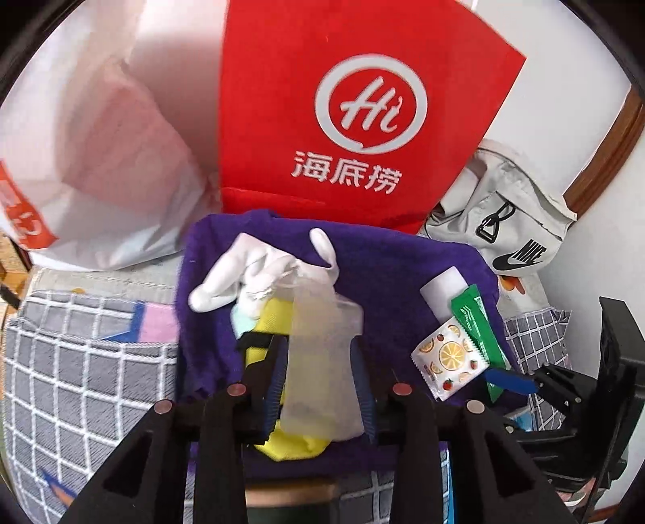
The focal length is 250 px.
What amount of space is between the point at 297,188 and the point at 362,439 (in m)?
0.216

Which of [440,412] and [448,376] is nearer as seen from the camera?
[440,412]

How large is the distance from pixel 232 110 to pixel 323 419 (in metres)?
0.227

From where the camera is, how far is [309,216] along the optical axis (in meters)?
0.242

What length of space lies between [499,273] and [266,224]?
14.06 inches

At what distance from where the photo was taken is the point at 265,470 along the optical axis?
0.119 meters

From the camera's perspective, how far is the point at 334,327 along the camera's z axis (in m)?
0.177

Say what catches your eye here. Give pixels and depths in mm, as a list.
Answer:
- purple towel (403, 266): 270 mm

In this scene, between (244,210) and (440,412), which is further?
(244,210)

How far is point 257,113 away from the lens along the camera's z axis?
148 millimetres

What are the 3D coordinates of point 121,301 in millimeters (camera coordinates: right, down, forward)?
(-183, 20, 175)

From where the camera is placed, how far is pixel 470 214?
0.265 metres

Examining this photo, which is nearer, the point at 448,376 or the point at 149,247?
the point at 149,247

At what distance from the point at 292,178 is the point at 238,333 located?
137 mm

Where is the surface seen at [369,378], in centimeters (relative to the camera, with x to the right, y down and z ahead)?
(1.9, 3.6, 8.5)

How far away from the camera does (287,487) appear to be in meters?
0.102

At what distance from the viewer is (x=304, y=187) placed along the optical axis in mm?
213

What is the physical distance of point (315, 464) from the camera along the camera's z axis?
13.0 centimetres
